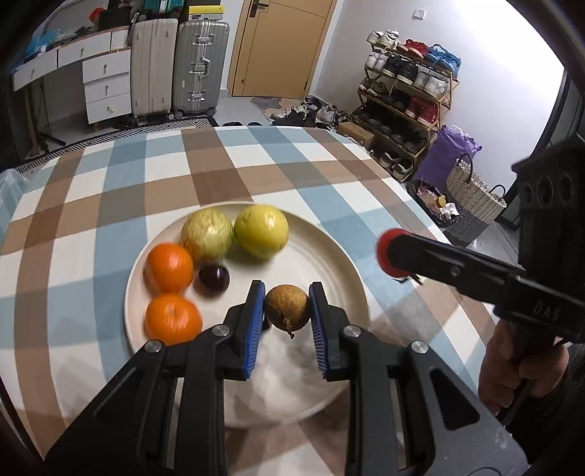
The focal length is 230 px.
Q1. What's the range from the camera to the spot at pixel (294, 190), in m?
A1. 0.348 m

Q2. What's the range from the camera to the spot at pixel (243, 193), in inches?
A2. 12.4 in

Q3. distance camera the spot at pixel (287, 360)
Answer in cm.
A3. 17.6 cm

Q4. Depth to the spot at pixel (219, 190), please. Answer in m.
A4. 0.307 m

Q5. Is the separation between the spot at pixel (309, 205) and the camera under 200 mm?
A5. no

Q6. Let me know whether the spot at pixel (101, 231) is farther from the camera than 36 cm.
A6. no

